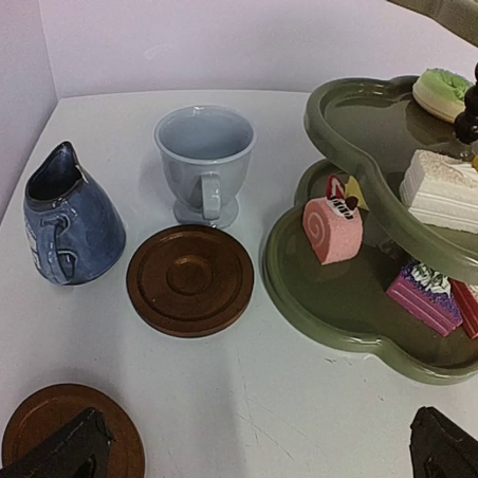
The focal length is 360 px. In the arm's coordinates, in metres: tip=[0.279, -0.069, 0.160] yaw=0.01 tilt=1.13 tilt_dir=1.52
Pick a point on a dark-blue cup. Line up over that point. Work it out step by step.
Dark-blue cup: at (74, 224)
Where the gripper would land: (232, 468)
Error right in the image ≈ -0.134 m
Error up in the image ≈ 0.156 m
Image right, in the arm's axes = (cos(yaw), sin(yaw)) = (cos(0.01), sin(0.01)) = (1.000, 0.010)
Image up, in the arm's axes = (-sin(yaw), cos(yaw)) = (-0.010, 1.000)
Move = error right · image right + error up · image up = -0.134 · (1.000, 0.010) + 0.156 · (-0.010, 1.000) = (-0.136, 0.155) m
Target = tip + move = (0.279, -0.069) + (-0.136, 0.155) = (0.143, 0.086) m
Length of the move = √((-0.136)² + 0.155²) = 0.206 m
Lined up to begin with (within 0.02 m)? 0.206 ≥ 0.02, so no
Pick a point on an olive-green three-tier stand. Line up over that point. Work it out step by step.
Olive-green three-tier stand: at (368, 124)
Where the gripper would land: (232, 468)
Error right in the image ≈ 0.087 m
Error up in the image ≈ 0.224 m
Image right, in the arm's axes = (cos(yaw), sin(yaw)) = (cos(0.01), sin(0.01)) = (1.000, 0.010)
Image up, in the arm's axes = (-sin(yaw), cos(yaw)) = (-0.010, 1.000)
Move = error right · image right + error up · image up = 0.087 · (1.000, 0.010) + 0.224 · (-0.010, 1.000) = (0.085, 0.225) m
Target = tip + move = (0.279, -0.069) + (0.085, 0.225) = (0.364, 0.156) m
Length of the move = √(0.085² + 0.225²) = 0.241 m
Lined up to begin with (within 0.02 m)? 0.241 ≥ 0.02, so no
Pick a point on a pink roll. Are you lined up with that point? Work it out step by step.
Pink roll: at (332, 226)
Where the gripper would land: (232, 468)
Error right in the image ≈ 0.075 m
Error up in the image ≈ 0.187 m
Image right, in the arm's axes = (cos(yaw), sin(yaw)) = (cos(0.01), sin(0.01)) = (1.000, 0.010)
Image up, in the arm's axes = (-sin(yaw), cos(yaw)) = (-0.010, 1.000)
Move = error right · image right + error up · image up = 0.075 · (1.000, 0.010) + 0.187 · (-0.010, 1.000) = (0.073, 0.188) m
Target = tip + move = (0.279, -0.069) + (0.073, 0.188) = (0.352, 0.119) m
Length of the move = √(0.073² + 0.188²) = 0.202 m
Lined up (within 0.02 m)? 0.202 ≥ 0.02, so no
